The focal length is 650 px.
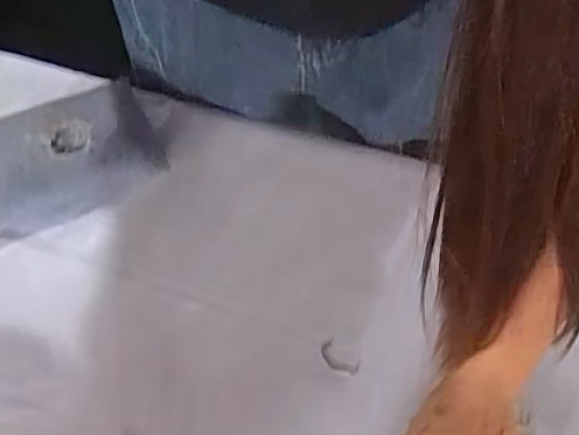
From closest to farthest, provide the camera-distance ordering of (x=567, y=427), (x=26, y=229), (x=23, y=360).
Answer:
1. (x=567, y=427)
2. (x=23, y=360)
3. (x=26, y=229)

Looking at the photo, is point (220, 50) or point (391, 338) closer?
point (391, 338)

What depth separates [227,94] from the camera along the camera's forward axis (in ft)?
1.978

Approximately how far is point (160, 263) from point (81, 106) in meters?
0.157

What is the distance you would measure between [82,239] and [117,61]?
186 millimetres

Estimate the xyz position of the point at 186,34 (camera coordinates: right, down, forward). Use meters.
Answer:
(-0.080, -0.145, 0.547)

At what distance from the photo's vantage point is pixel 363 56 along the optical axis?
513 millimetres

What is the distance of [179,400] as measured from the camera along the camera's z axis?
1.571 feet

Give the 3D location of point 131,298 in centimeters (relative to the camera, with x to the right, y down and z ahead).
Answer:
(-12.3, 6.5, 53.2)

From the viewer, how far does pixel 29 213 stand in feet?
1.864

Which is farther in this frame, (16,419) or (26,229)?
(26,229)

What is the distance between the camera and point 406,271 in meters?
0.503

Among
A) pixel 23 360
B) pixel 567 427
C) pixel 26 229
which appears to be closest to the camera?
pixel 567 427

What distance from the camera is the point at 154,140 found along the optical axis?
59.9 cm

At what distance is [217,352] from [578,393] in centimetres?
27.2

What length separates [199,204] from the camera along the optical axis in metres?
0.568

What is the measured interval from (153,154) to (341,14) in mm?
211

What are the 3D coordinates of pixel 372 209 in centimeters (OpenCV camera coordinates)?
(6.8, -0.6, 52.0)

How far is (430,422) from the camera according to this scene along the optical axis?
0.411 meters

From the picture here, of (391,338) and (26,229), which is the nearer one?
(391,338)

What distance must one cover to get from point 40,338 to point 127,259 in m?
0.089

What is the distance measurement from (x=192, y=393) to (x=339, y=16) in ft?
0.971

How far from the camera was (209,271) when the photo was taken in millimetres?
536
